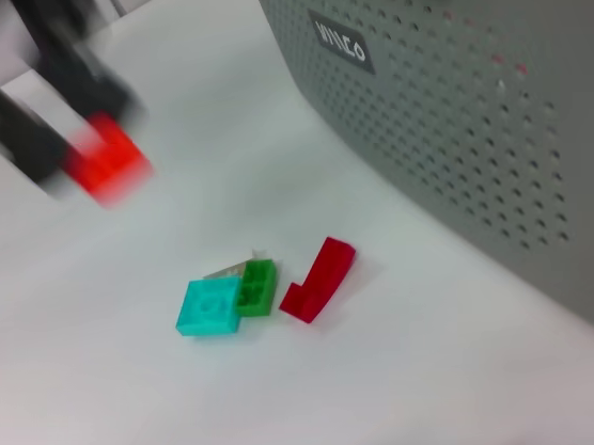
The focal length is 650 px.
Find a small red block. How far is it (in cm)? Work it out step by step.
Position in the image: (306, 300)
Edge pixels: (292, 315), (346, 244)
Apparent size = √((346 − 292)² + (315 − 244)²) = 89 px
True size ≈ 4.8 cm
Depth = focal length × true size ÷ apparent size = 650 × 4.8 ÷ 89 = 35.1 cm
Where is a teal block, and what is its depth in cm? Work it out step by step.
Position in the image: (207, 314)
Edge pixels: (208, 280), (208, 335)
Apparent size = 335 − 280 = 55 px
True size ≈ 3.1 cm
Depth = focal length × true size ÷ apparent size = 650 × 3.1 ÷ 55 = 36.6 cm
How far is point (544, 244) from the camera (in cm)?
25.5
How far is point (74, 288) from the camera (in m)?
0.423
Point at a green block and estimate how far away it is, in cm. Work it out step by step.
Position in the image: (258, 289)
Edge pixels: (241, 284), (273, 292)
Apparent size = √((273 − 241)² + (292 − 284)²) = 33 px
True size ≈ 1.8 cm
Depth = focal length × true size ÷ apparent size = 650 × 1.8 ÷ 33 = 35.5 cm
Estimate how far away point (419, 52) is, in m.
0.246
